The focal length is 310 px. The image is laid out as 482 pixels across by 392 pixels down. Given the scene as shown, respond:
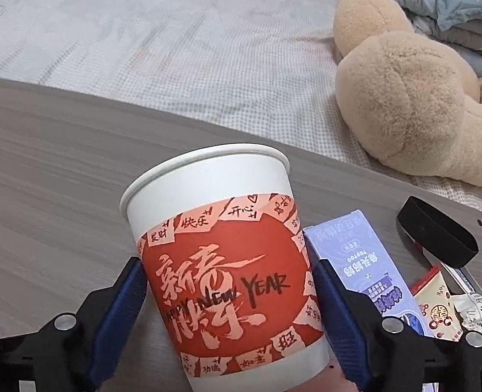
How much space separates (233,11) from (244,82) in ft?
0.98

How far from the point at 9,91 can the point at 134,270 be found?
225 mm

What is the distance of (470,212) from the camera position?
0.24 meters

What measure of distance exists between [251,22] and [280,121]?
0.33 metres

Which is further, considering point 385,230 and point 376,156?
point 376,156

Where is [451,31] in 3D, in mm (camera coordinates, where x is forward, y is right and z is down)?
(735, 721, -543)

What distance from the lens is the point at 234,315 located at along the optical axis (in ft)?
0.29

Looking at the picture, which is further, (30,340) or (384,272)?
(384,272)

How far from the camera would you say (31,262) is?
135 mm

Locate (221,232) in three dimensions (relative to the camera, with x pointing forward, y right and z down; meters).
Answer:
(0.092, -0.006, 0.011)

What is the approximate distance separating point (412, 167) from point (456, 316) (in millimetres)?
249

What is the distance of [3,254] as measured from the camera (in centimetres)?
13.2

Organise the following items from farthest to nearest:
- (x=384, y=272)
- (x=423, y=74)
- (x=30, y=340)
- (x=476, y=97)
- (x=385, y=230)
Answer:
(x=476, y=97), (x=423, y=74), (x=385, y=230), (x=384, y=272), (x=30, y=340)

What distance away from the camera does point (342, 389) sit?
0.11 metres

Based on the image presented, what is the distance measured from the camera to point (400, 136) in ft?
1.02

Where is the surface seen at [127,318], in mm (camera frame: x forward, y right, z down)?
(90, -37, 41)

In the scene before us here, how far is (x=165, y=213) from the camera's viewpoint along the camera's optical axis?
97 mm

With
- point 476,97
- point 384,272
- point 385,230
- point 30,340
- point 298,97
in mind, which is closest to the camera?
point 30,340

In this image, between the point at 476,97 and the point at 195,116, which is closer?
the point at 195,116

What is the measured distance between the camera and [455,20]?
640mm

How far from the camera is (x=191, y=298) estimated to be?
0.09m

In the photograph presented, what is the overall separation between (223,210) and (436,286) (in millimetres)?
160

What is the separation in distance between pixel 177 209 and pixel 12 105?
209mm
